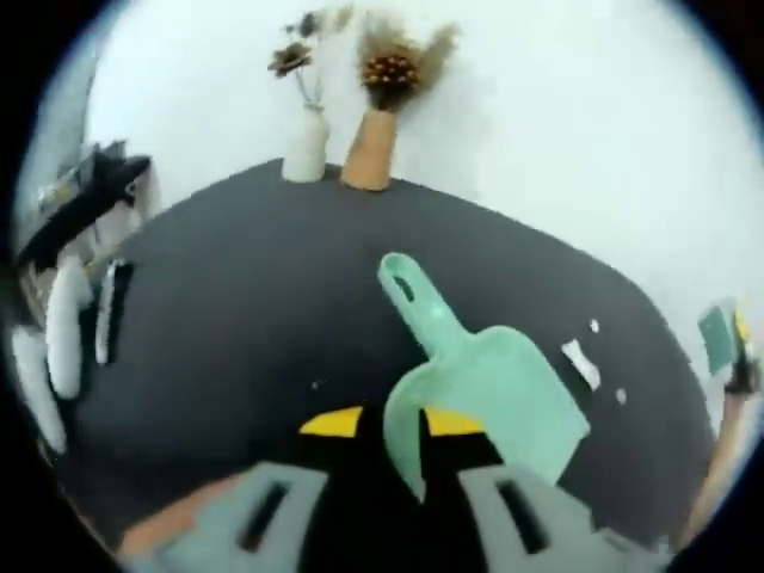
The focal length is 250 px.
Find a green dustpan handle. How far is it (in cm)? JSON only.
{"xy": [436, 328], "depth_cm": 15.0}
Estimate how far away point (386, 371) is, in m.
0.154
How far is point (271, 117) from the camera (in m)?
0.454
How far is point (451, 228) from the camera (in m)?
0.365
